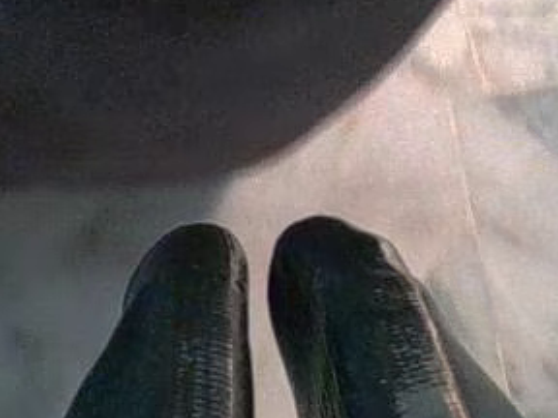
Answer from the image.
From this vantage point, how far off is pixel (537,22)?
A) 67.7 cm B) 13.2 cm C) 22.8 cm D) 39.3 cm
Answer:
A) 67.7 cm
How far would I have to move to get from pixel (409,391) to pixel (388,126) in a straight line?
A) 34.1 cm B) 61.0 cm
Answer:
B) 61.0 cm
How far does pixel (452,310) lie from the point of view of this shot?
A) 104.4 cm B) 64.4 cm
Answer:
B) 64.4 cm
